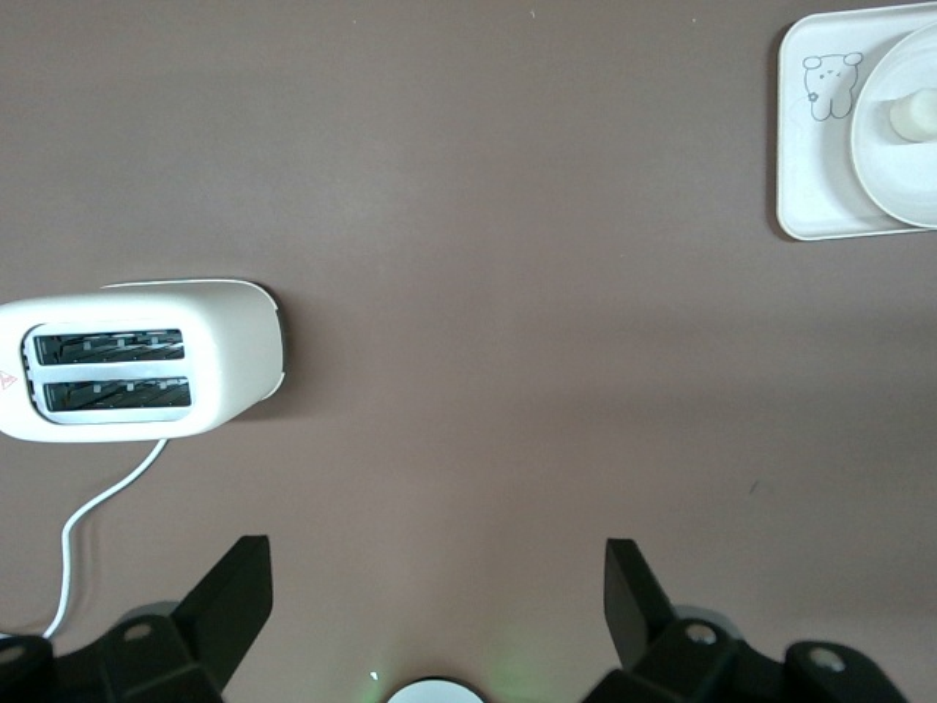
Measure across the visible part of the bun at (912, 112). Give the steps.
Real size ≈ 4.5 cm
Endpoints: (912, 94), (912, 141)
Apparent size = 141 - 94 = 47 px
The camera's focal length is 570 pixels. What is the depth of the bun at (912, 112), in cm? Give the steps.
Depth = focal length · real size / apparent size = 570 · 4.5 / 47 = 54.6 cm
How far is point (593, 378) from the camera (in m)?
0.638
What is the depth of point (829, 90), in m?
0.575
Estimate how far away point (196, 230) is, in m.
0.612
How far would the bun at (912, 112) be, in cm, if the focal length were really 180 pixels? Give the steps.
Depth = focal length · real size / apparent size = 180 · 4.5 / 47 = 17.2 cm
